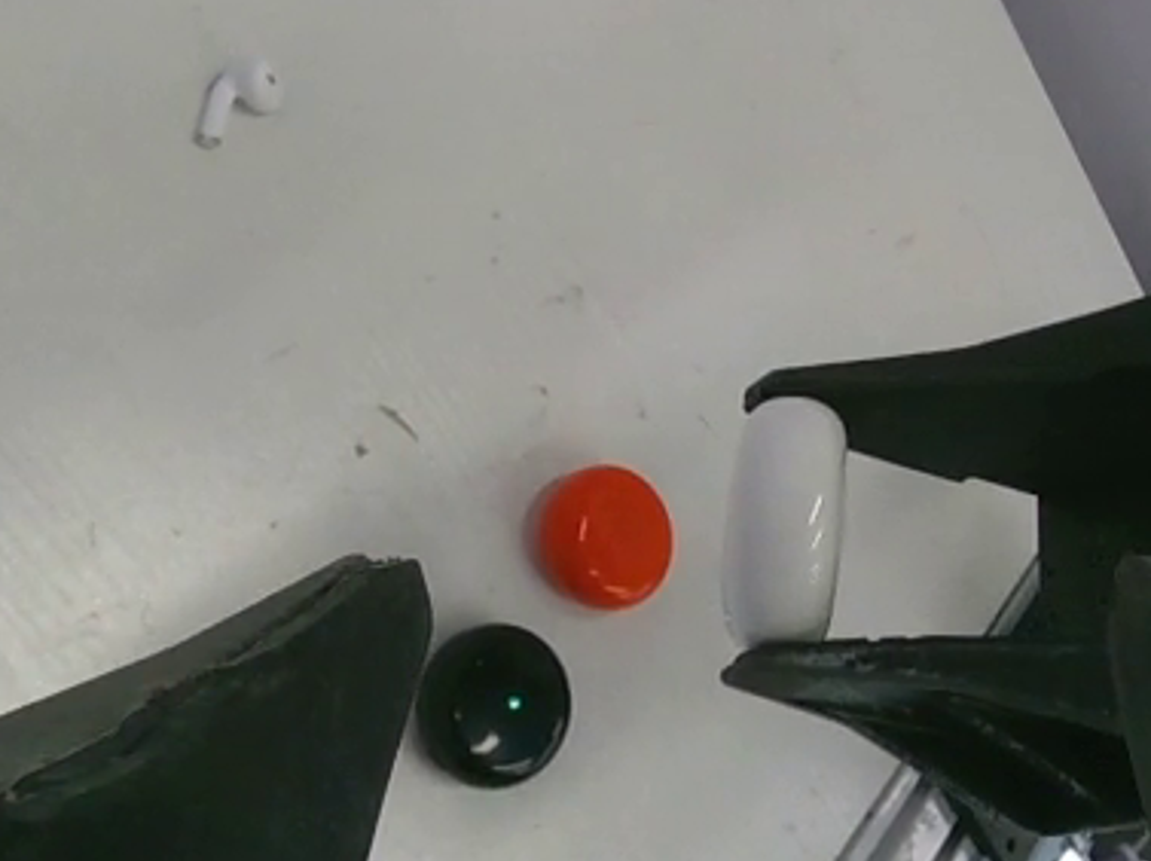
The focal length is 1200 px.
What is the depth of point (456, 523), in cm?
37.9
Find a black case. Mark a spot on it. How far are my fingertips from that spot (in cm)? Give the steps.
Where the fingertips would meet: at (756, 578), depth ~ 14.9 cm
Black case: at (490, 703), depth ~ 35.2 cm
Forward = object depth - fingertip depth = 35.2 - 14.9 = 20.3 cm
Right of the fingertips ~ -7.8 cm
Down from the fingertips ~ 6.2 cm
Straight-line distance = sqrt(forward**2 + right**2 + down**2) = sqrt(20.3**2 + (-7.8)**2 + 6.2**2) = 22.6 cm
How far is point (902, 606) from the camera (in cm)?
52.3
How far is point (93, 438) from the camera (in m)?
0.310
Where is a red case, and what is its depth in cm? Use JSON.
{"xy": [599, 535], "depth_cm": 39.4}
